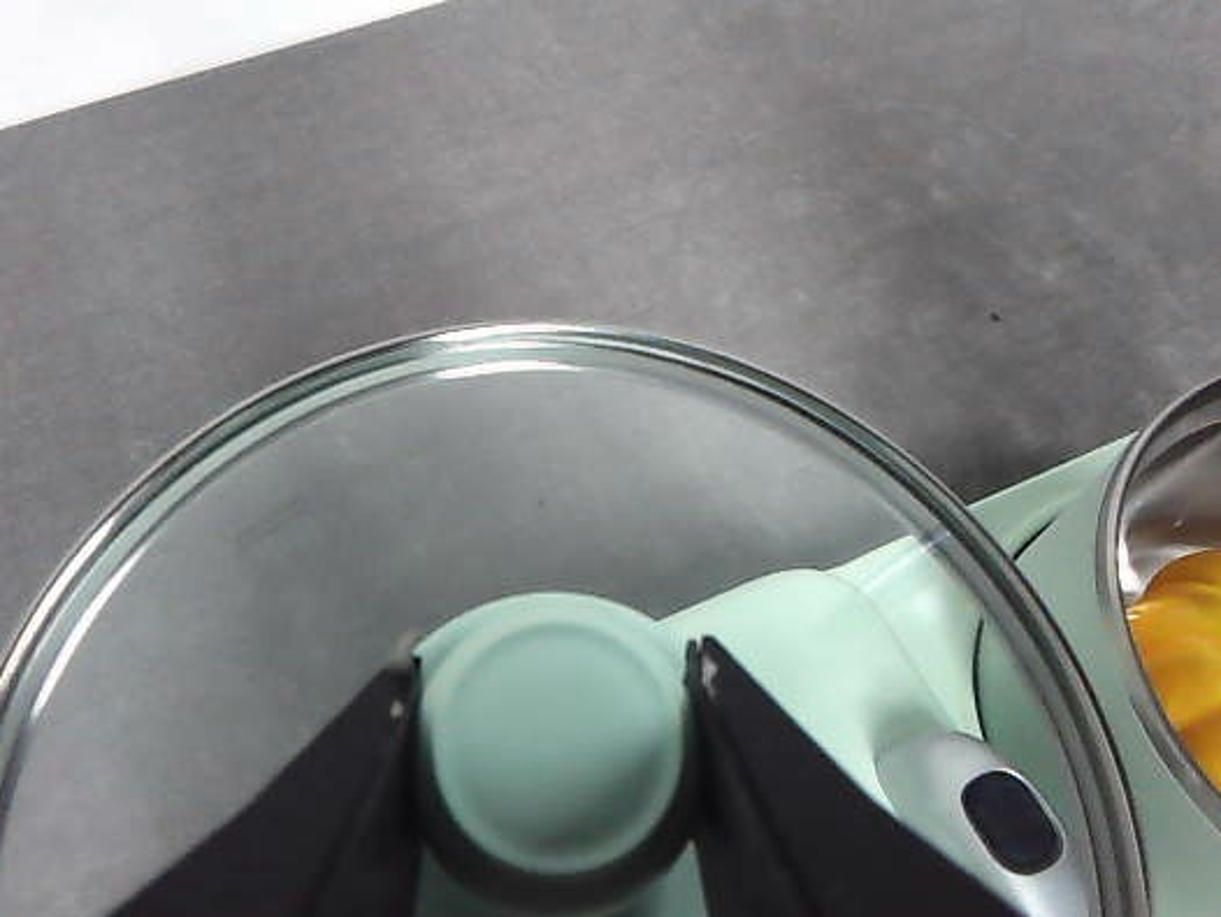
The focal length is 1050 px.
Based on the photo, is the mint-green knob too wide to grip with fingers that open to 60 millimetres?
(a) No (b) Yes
(a) No
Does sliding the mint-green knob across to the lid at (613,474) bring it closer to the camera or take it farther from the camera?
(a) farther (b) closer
(a) farther
